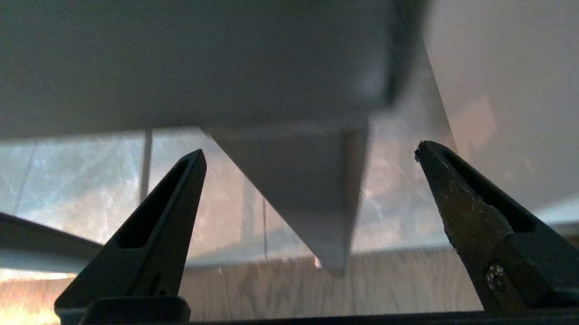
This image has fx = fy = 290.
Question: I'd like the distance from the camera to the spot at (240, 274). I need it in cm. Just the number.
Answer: 54.7

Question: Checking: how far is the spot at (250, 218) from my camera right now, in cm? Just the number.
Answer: 58.3

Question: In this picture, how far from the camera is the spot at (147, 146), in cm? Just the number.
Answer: 68.5

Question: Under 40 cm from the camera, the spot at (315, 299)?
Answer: Nope

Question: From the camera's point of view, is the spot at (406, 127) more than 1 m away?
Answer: Nope

